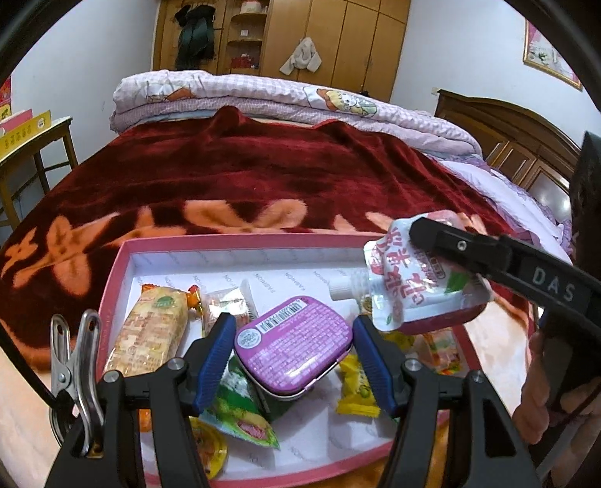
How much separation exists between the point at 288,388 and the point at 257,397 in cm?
2.4

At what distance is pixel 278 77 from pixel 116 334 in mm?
2748

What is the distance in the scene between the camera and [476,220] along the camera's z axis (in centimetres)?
43.4

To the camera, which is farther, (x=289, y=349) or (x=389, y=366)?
(x=289, y=349)

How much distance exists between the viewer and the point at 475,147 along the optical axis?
3.404 feet

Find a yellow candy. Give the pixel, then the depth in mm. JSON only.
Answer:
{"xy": [357, 389], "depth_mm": 123}

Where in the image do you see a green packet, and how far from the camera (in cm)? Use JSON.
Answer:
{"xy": [241, 408], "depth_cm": 9.1}

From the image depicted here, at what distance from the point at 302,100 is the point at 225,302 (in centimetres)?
89.7

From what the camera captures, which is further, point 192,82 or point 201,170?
point 192,82

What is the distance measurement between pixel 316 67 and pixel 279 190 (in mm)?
2501

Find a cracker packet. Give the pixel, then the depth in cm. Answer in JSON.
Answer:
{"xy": [148, 333], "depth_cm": 11.2}

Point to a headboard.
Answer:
(505, 125)

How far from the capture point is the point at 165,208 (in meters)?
0.23

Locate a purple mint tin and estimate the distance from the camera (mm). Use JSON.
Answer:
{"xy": [291, 343], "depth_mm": 105}

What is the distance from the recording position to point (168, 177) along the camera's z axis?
1.030ft

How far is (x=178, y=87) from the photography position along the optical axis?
0.65 m

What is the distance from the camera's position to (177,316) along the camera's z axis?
0.423ft

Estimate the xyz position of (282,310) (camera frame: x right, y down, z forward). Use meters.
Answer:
(-0.009, 0.034, 0.119)

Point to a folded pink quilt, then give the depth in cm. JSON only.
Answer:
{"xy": [263, 99], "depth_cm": 77.2}

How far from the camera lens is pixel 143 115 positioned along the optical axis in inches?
26.11

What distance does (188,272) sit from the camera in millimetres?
183

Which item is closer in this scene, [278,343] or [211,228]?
[278,343]

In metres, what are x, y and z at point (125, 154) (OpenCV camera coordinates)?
(-0.393, -0.212, 0.396)
